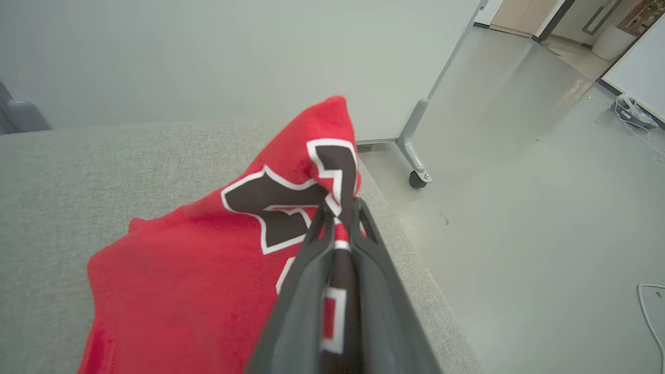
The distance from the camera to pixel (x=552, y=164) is 115.2 centimetres.
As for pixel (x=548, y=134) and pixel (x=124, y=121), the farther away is pixel (x=548, y=134).
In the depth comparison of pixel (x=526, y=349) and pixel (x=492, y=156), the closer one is pixel (x=526, y=349).
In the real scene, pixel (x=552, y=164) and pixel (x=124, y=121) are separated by 158.7 centimetres, point to point.
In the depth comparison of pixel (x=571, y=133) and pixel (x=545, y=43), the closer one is pixel (x=571, y=133).
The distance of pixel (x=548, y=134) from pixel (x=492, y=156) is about 58.1 centimetres.
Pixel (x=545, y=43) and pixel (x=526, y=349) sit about 368.9 centimetres from each other.
